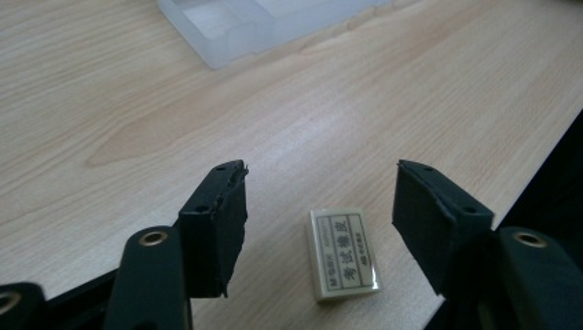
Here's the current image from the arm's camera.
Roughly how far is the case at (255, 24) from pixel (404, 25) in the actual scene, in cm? 11.4cm
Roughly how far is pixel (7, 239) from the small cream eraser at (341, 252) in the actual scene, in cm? 12.5cm
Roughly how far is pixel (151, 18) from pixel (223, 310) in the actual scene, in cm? 17.9cm
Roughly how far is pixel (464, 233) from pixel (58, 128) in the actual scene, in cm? 16.8cm
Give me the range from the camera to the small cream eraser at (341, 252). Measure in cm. 11.2cm
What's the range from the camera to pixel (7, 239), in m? 0.111m
